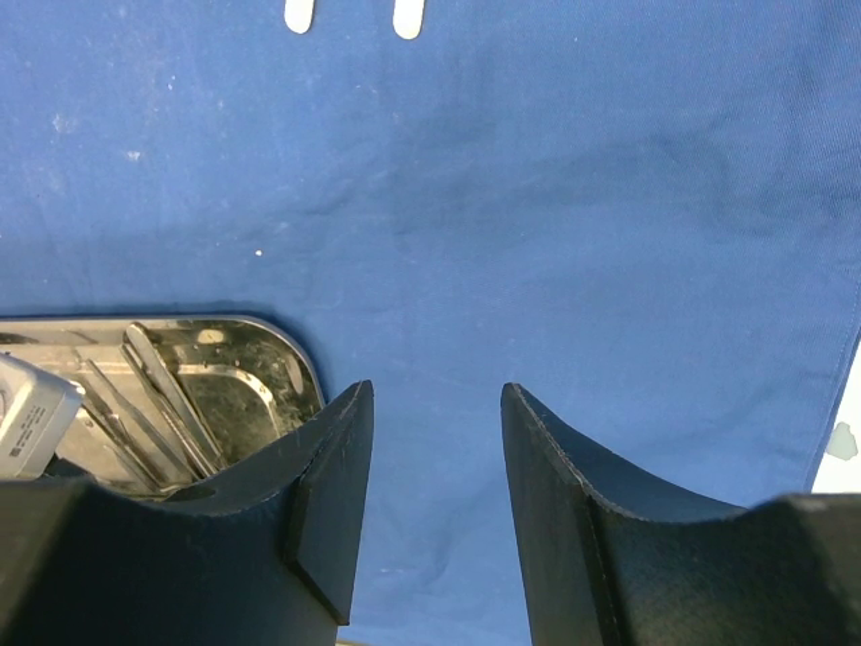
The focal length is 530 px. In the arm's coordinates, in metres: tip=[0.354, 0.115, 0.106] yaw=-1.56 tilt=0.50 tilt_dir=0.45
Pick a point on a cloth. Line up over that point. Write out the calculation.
Cloth: at (589, 201)
Spot straight below the gripper: (485, 289)
Error right in the image ≈ 0.039 m
Error up in the image ≈ 0.041 m
Image right, in the arm's axes = (cos(yaw), sin(yaw)) = (cos(-1.56), sin(-1.56)) = (0.011, -1.000)
Image up, in the arm's axes = (-sin(yaw), cos(yaw)) = (1.000, 0.011)
Move = error right × image right + error up × image up = 0.039 × (0.011, -1.000) + 0.041 × (1.000, 0.011) = (0.041, -0.039) m
Target = tip + move = (0.354, 0.115) + (0.041, -0.039) = (0.395, 0.076) m
Length of the move = √(0.041² + (-0.039)²) = 0.057 m
Already lined up (within 0.02 m)? 0.057 ≥ 0.02, so no
